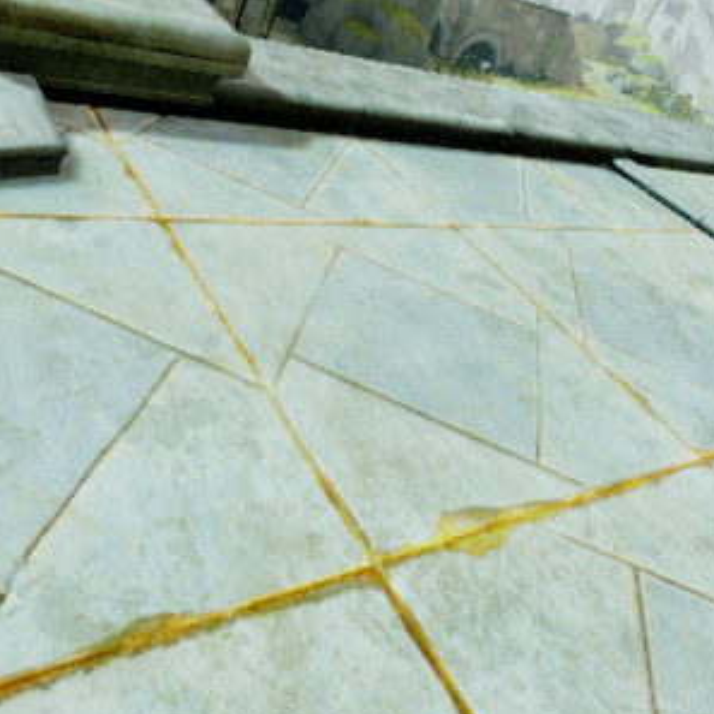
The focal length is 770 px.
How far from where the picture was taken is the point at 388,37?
35.9 metres

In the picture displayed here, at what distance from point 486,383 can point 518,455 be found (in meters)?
0.27

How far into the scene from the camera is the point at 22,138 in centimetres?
213

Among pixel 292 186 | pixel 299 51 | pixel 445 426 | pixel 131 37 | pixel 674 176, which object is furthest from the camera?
pixel 674 176

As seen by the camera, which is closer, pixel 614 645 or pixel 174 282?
pixel 614 645

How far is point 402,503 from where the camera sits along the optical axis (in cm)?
174

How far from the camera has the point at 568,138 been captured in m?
4.21

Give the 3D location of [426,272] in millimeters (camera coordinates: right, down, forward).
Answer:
(237, -304, 2622)

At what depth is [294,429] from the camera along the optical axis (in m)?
1.79

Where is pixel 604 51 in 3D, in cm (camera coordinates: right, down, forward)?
(2269, -2817, 6712)

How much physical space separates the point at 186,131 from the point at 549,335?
1523mm

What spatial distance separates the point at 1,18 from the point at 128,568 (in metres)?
1.80

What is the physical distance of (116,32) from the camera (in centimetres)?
245

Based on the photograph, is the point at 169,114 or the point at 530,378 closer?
the point at 530,378

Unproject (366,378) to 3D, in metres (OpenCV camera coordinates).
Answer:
(0.02, 0.04, 2.03)

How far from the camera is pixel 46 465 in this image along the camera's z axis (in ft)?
4.81

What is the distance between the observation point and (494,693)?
1.47 meters

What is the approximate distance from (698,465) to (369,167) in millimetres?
1697

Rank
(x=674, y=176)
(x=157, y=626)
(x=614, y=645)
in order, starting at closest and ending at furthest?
(x=157, y=626)
(x=614, y=645)
(x=674, y=176)

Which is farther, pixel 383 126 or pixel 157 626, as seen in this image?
pixel 383 126

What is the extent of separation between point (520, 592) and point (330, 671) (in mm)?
478

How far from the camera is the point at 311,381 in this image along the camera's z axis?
1.94m

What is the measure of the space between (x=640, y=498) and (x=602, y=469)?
0.11 metres
